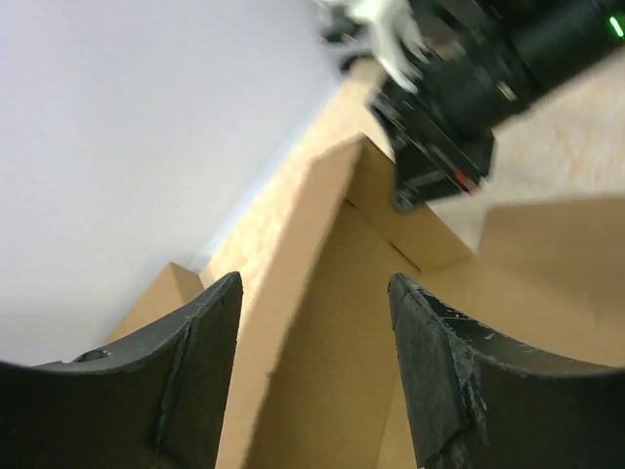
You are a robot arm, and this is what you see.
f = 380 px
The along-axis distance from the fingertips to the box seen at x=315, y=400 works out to 1.6 cm.
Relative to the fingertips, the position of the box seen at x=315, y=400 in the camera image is lower.
